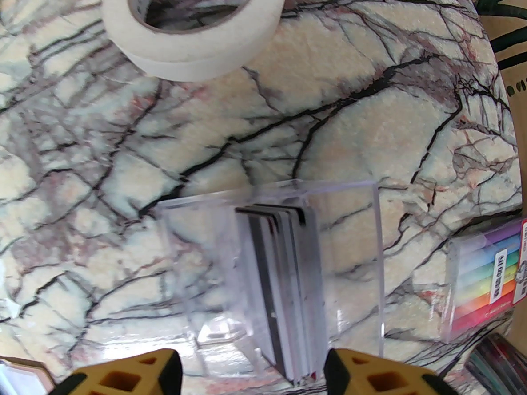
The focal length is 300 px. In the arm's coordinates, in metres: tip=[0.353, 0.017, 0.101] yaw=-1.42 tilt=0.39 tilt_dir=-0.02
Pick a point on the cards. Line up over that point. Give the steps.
Cards: at (284, 283)
Going straight down, the gripper lands at: (255, 288)
Gap right in the image ≈ 0.012 m
Gap up in the image ≈ 0.007 m
Image right, in the arm's axes = (cos(yaw), sin(yaw)) = (cos(-1.42), sin(-1.42)) = (0.150, -0.989)
Image up, in the arm's axes = (-sin(yaw), cos(yaw)) = (0.989, 0.150)
Move = gap right × image right + gap up × image up = 0.012 × (0.150, -0.989) + 0.007 × (0.989, 0.150) = (0.009, -0.011) m
Target = tip + move = (0.353, 0.017) + (0.009, -0.011) = (0.362, 0.006) m
Length of the move = √(0.009² + (-0.011)²) = 0.014 m
Already lined up (within 0.02 m)? 0.014 < 0.02, so yes
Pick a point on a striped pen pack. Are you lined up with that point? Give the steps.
Striped pen pack: at (489, 274)
Going straight down, the gripper lands at: (255, 288)
Gap right in the image ≈ 0.206 m
Gap up in the image ≈ -0.034 m (measured in the arm's xy plane; from this camera angle, the point appears above the landing spot)
Image right, in the arm's axes = (cos(yaw), sin(yaw)) = (cos(-1.42), sin(-1.42)) = (0.150, -0.989)
Image up, in the arm's axes = (-sin(yaw), cos(yaw)) = (0.989, 0.150)
Move = gap right × image right + gap up × image up = 0.206 × (0.150, -0.989) + (-0.034) × (0.989, 0.150) = (-0.003, -0.209) m
Target = tip + move = (0.353, 0.017) + (-0.003, -0.209) = (0.350, -0.192) m
Length of the move = √((-0.003)² + (-0.209)²) = 0.209 m
Lined up (within 0.02 m)? 0.209 ≥ 0.02, so no
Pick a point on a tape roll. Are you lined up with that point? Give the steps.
Tape roll: at (195, 52)
Going straight down, the gripper lands at: (255, 288)
Gap right in the image ≈ -0.029 m
Gap up in the image ≈ 0.120 m
Image right, in the arm's axes = (cos(yaw), sin(yaw)) = (cos(-1.42), sin(-1.42)) = (0.150, -0.989)
Image up, in the arm's axes = (-sin(yaw), cos(yaw)) = (0.989, 0.150)
Move = gap right × image right + gap up × image up = -0.029 × (0.150, -0.989) + 0.120 × (0.989, 0.150) = (0.114, 0.047) m
Target = tip + move = (0.353, 0.017) + (0.114, 0.047) = (0.467, 0.064) m
Length of the move = √(0.114² + 0.047²) = 0.123 m
Lined up (within 0.02 m)? 0.123 ≥ 0.02, so no
